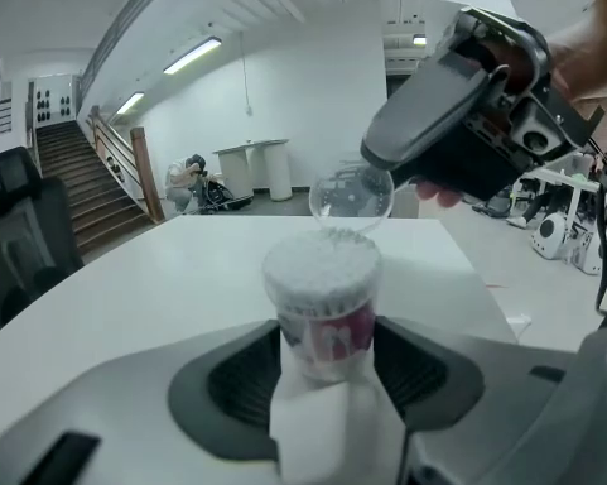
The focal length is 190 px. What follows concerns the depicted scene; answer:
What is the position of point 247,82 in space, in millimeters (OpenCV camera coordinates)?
(-869, -2285, 2215)

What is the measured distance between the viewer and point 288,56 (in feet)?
6.121

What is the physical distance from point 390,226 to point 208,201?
8.465ft

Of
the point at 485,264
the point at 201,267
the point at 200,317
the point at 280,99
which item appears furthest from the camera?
the point at 280,99

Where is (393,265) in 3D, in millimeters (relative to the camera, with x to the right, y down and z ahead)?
(98, 27, 196)

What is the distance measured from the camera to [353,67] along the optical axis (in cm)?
169.5

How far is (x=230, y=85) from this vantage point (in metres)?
2.316

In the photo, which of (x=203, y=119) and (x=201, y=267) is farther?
(x=203, y=119)

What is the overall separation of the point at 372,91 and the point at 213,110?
2473mm

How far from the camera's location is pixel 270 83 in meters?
2.133

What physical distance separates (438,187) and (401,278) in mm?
99

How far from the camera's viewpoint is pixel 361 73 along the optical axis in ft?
5.586

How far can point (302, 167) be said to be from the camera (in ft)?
8.334

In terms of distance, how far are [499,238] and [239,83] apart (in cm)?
400.0

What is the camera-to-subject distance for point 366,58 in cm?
159.0

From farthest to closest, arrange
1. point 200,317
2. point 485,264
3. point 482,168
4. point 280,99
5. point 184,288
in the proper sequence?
point 280,99 → point 485,264 → point 184,288 → point 200,317 → point 482,168

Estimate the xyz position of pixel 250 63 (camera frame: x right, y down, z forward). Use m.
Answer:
(-0.839, -2.528, 2.064)

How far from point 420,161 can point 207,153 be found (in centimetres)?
372.3

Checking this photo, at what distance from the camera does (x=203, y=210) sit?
7.470 feet

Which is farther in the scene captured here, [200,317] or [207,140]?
[207,140]

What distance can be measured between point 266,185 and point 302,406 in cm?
299.9

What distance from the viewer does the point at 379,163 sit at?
0.273ft
